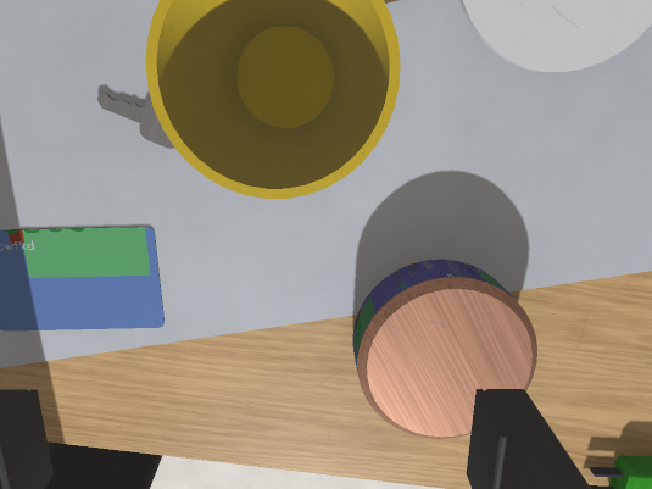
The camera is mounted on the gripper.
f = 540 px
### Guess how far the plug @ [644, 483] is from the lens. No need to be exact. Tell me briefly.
Somewhere near 12 in.

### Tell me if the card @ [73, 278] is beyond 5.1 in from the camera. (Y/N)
Y

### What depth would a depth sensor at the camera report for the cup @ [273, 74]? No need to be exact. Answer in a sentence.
I'd say 10 in.

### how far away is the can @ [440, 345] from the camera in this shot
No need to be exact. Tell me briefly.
Around 10 in.

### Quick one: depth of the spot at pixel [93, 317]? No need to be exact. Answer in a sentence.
The spot at pixel [93, 317] sits about 11 in away.

